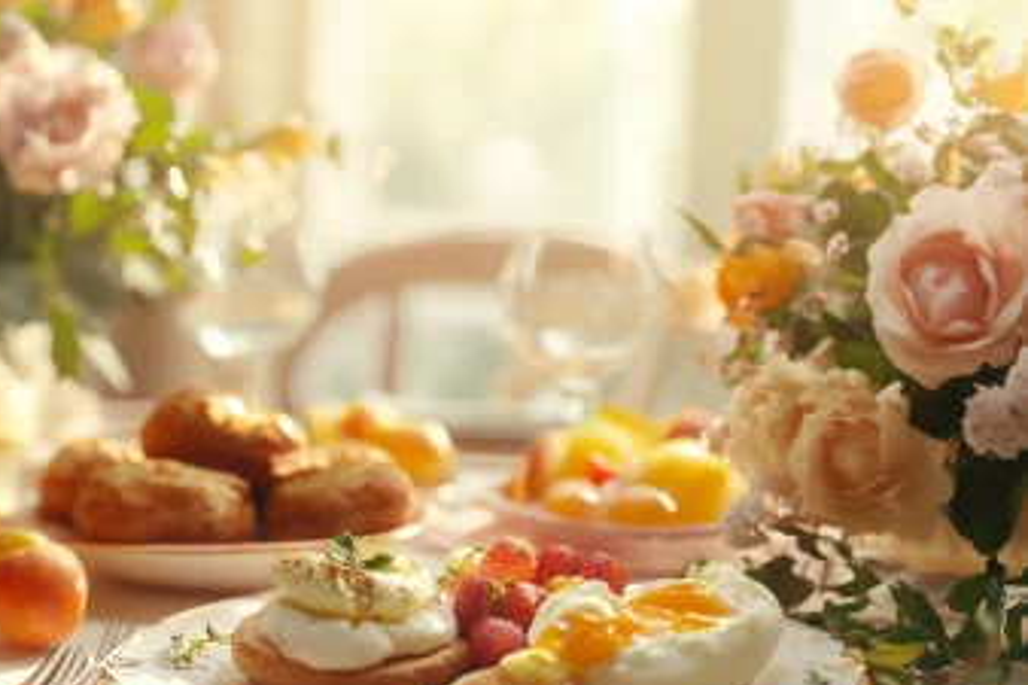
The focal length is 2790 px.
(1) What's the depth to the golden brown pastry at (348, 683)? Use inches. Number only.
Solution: 39.4
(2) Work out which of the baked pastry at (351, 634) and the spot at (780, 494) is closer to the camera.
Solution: baked pastry at (351, 634)
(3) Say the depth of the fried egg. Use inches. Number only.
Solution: 39.8
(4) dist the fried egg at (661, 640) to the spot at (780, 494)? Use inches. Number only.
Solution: 8.8
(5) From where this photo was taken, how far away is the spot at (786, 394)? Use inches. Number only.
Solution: 47.5
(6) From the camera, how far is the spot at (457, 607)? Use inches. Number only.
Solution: 41.8
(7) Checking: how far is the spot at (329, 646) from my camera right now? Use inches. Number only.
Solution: 39.6
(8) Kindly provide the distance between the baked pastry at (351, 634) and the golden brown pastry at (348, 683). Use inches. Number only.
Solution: 0.7
